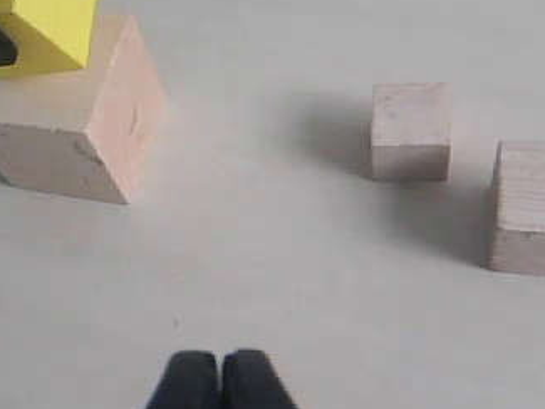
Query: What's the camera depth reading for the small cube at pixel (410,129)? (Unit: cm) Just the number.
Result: 43.9
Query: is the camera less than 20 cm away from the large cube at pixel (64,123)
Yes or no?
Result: No
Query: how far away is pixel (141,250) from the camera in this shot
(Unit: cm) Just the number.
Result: 47.3
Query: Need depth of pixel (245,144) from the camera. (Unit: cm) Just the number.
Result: 49.5
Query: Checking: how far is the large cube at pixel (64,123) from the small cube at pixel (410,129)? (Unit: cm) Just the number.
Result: 18.0
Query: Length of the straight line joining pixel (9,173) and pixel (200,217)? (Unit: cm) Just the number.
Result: 12.1
